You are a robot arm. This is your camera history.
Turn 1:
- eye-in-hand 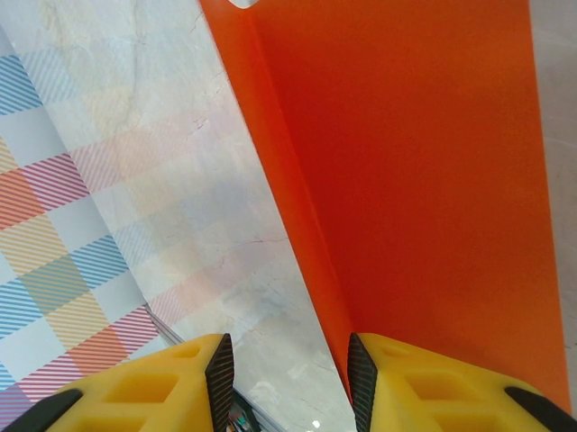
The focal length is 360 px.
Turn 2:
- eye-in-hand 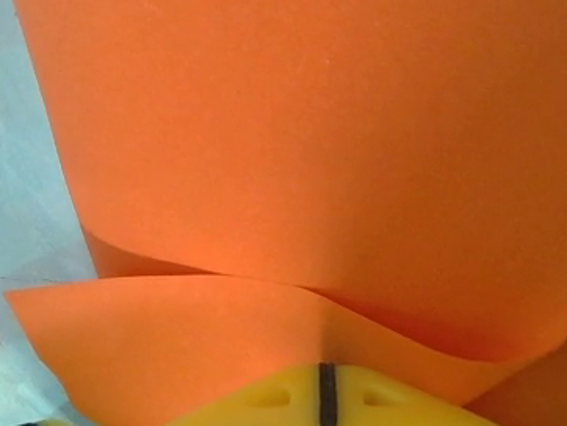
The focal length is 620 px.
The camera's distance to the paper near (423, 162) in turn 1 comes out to 0.115 meters.
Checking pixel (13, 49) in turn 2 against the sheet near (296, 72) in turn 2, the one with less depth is the sheet near (296, 72) in turn 2.
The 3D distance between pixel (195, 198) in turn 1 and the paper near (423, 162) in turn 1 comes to 0.198 meters.
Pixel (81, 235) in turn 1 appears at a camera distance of 0.690 meters.
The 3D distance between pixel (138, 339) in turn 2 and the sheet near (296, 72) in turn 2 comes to 0.068 meters.
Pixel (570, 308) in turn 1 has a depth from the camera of 0.102 meters.
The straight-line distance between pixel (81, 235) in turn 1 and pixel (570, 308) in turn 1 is 0.759 meters.
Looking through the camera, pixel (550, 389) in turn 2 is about 0.070 meters away.
